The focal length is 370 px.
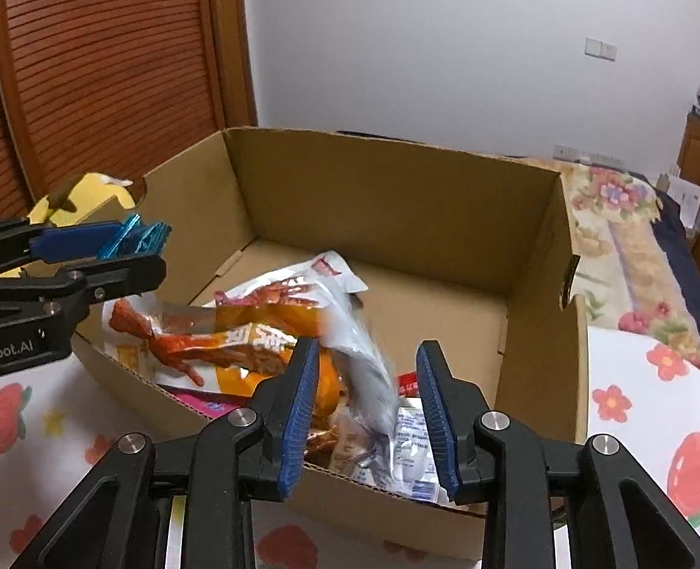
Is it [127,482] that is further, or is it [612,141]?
[612,141]

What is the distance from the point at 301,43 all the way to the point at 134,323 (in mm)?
2059

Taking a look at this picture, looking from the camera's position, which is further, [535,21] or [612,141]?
[612,141]

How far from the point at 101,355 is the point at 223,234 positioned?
231 mm

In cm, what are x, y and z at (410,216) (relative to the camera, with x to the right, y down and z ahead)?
(5.0, -5.5, 30.0)

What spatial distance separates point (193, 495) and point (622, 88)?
210.3cm

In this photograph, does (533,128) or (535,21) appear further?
(533,128)

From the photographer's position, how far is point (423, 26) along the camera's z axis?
1499 mm

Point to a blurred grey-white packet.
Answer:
(365, 366)

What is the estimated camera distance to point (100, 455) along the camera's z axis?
0.205 metres

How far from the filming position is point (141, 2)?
66.1 centimetres

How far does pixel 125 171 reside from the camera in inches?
32.56

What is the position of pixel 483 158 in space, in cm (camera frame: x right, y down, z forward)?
(9.5, -8.9, 24.4)

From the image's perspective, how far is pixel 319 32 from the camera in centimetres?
168.6

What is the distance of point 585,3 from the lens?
43.54 inches

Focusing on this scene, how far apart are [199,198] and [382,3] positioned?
178.1cm

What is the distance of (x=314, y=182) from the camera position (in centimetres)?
31.8

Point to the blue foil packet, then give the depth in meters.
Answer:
[137, 236], 0.170 meters

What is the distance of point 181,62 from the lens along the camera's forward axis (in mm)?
889
